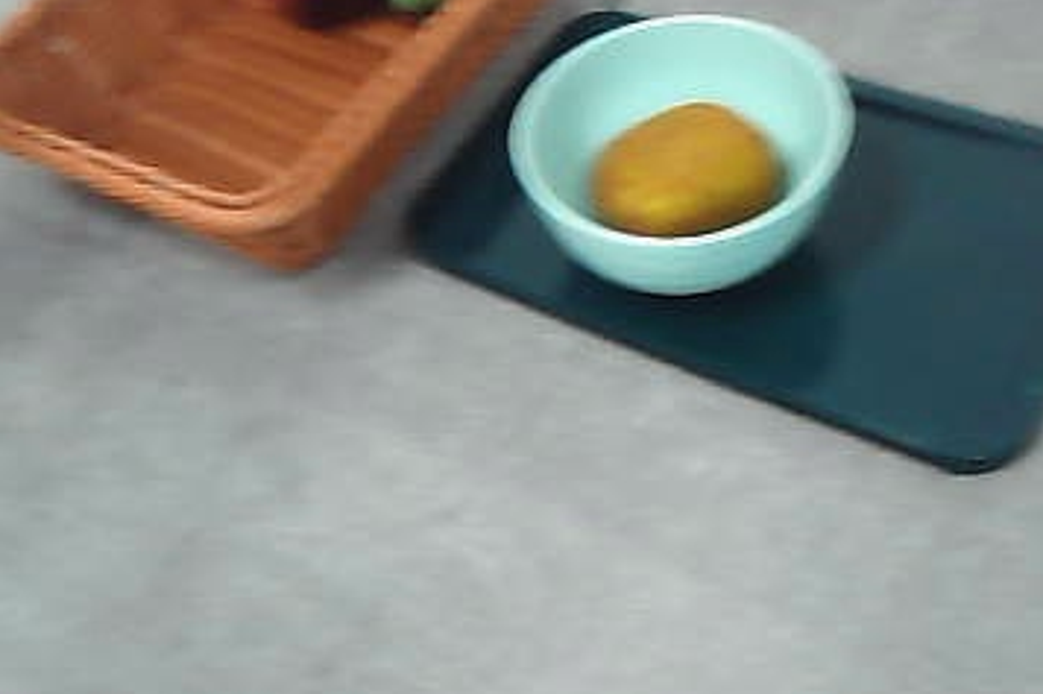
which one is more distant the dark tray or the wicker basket The wicker basket.
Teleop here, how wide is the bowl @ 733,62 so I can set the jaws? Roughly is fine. About 12 cm.
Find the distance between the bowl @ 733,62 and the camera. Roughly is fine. About 52 cm.
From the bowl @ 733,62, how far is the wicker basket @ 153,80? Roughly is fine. About 28 cm.
